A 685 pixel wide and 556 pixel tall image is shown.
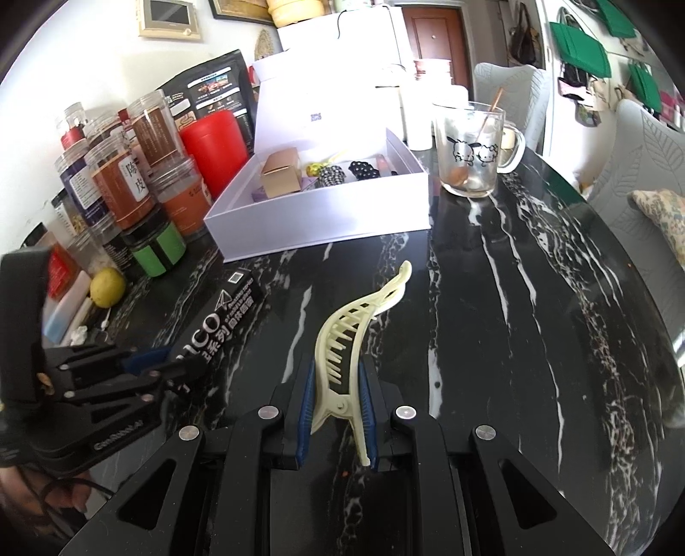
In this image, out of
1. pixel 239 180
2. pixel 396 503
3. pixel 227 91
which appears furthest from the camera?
pixel 227 91

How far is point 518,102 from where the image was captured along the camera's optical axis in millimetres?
424

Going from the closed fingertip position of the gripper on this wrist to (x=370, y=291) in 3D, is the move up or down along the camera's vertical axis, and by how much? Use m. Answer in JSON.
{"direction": "up", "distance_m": 0.037}

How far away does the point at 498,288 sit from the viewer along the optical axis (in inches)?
7.06

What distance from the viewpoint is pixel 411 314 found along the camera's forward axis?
18.3cm

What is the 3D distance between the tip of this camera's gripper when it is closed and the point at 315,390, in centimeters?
2.5

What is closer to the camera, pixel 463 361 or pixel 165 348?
pixel 463 361

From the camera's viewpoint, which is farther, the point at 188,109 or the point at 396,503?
the point at 188,109

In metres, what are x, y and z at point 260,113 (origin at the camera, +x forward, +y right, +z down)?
(0.398, -0.144, -0.335)

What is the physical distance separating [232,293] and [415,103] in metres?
0.411

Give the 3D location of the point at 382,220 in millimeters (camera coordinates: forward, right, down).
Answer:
(240, 43, -68)

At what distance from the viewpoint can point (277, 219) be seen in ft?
0.788

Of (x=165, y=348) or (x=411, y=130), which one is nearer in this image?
(x=165, y=348)

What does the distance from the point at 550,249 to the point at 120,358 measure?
0.384 m

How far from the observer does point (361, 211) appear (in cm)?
23.4

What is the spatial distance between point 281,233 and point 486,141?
23.5cm

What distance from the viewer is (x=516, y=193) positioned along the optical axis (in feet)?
0.872

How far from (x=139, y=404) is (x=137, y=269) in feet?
0.958

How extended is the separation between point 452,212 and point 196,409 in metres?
0.302

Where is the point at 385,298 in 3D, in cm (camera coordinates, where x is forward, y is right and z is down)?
(13.7, 2.6, 0.3)

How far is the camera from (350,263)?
233 mm

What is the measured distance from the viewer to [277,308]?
0.213 meters

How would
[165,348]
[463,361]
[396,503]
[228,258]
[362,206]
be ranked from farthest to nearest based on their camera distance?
[228,258]
[362,206]
[165,348]
[463,361]
[396,503]

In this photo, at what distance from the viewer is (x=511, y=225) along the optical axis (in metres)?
0.226

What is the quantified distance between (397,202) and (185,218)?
10.96 inches

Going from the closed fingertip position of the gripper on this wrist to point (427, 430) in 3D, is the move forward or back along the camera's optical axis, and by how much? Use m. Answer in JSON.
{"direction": "back", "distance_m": 0.061}

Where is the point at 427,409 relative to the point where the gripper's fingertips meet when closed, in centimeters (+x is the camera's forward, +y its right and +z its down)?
(0.5, 5.1, 3.1)
